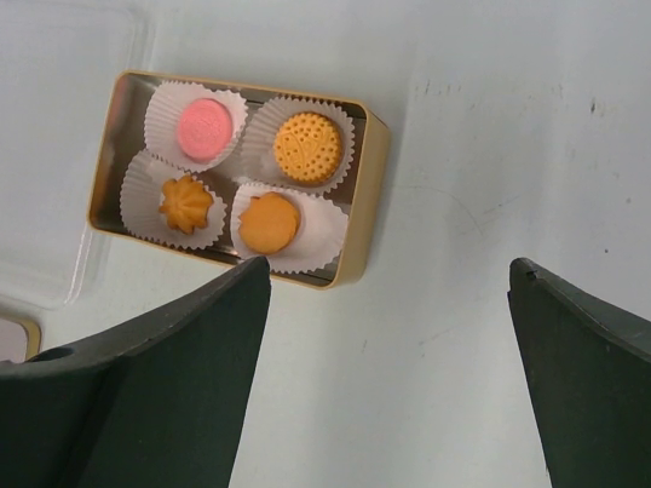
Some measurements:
To back off from the round orange cookie at (306, 144), should the gripper slide right or left?
right
To reach the pink cookie at (205, 131), does the gold box at (357, 195) need to go left or right, judging by the image?
left
